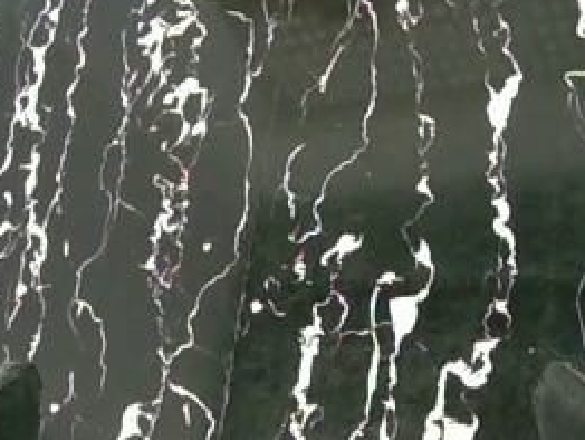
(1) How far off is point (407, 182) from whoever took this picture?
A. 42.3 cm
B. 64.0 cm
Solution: A
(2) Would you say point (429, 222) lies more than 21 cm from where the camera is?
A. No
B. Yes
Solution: B
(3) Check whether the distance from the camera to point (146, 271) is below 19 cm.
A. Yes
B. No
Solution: B
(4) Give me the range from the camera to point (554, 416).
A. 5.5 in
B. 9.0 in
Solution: A
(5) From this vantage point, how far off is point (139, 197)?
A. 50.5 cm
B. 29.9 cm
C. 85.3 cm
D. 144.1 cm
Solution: A
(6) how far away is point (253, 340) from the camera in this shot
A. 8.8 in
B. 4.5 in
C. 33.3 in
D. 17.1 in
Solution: D
